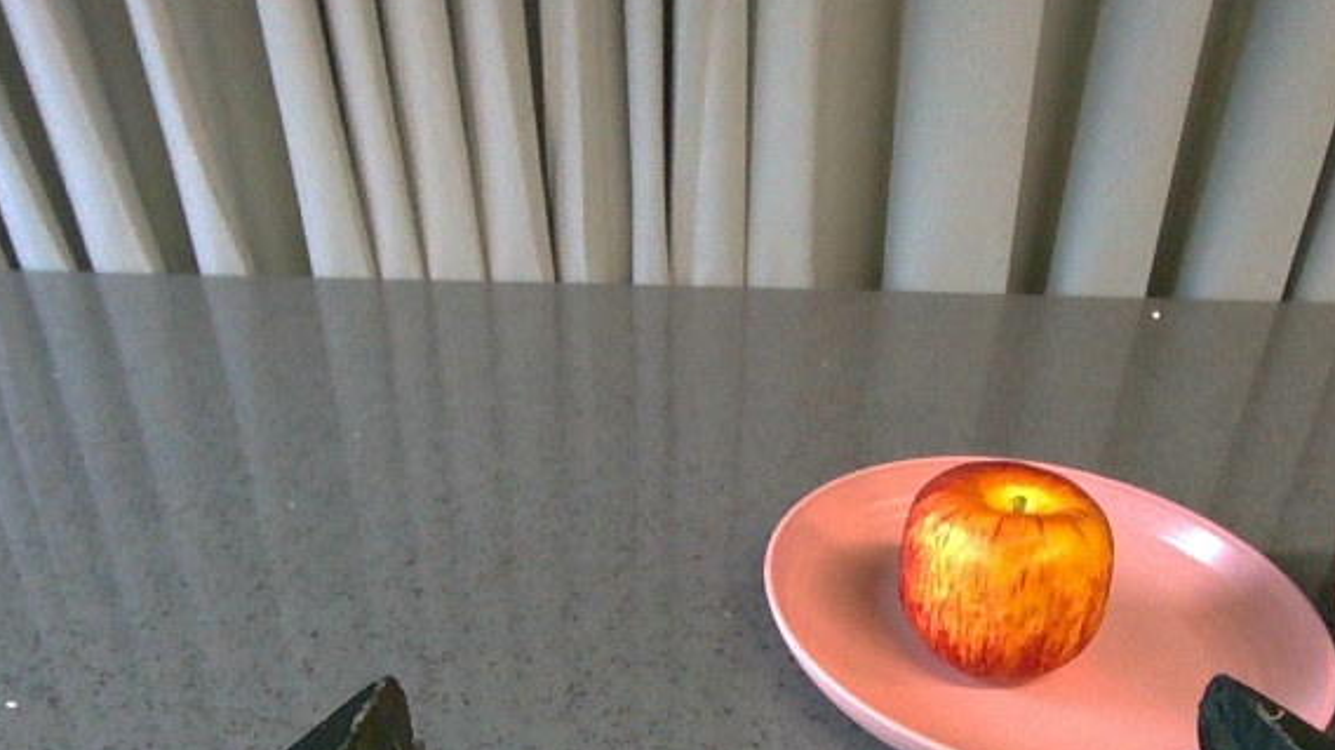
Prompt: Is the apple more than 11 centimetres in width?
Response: no

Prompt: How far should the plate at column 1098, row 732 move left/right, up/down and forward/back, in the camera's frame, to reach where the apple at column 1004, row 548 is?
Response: left: 3.7 centimetres, up: 6.2 centimetres, back: 1.7 centimetres

